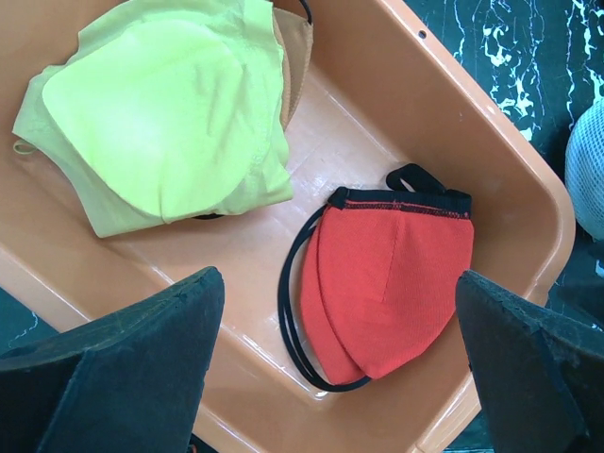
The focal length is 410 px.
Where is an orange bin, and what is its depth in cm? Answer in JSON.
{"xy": [394, 108], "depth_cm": 32.7}
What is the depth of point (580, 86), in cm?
43.9
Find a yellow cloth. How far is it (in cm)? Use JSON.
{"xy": [150, 117], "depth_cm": 26.9}
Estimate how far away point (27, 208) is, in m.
0.258
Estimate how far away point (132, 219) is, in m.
0.270
